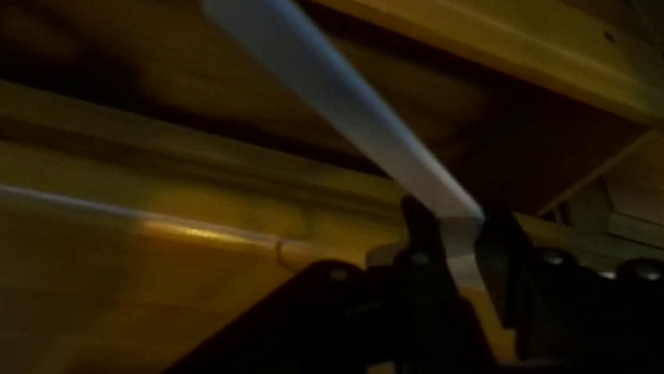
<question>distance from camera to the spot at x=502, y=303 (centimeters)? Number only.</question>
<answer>14.6</answer>
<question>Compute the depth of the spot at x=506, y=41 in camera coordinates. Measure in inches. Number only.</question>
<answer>13.8</answer>
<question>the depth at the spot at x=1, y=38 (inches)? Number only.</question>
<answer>15.8</answer>
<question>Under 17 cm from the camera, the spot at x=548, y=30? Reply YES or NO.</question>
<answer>NO</answer>
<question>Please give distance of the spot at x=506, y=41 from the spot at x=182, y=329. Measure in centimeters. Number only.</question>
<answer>28.2</answer>
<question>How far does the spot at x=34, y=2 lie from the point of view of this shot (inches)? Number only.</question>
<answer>15.9</answer>
